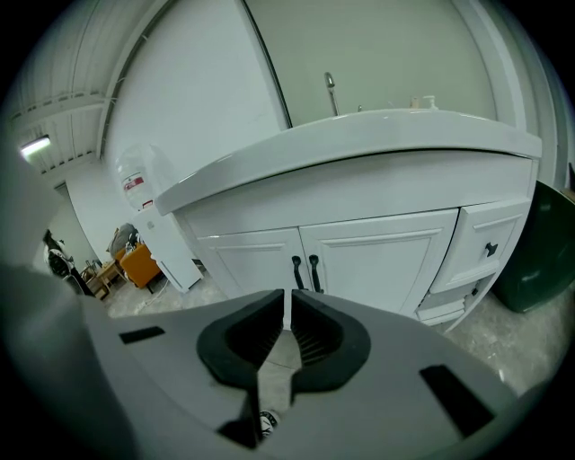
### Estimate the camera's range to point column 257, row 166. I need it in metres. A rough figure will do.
~0.17 m

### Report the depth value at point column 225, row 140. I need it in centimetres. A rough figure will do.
~64 cm

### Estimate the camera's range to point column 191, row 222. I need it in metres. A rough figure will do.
~0.31 m

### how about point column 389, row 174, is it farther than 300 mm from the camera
no

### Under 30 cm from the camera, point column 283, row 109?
no

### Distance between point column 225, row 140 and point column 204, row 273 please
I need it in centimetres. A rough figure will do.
~129 cm

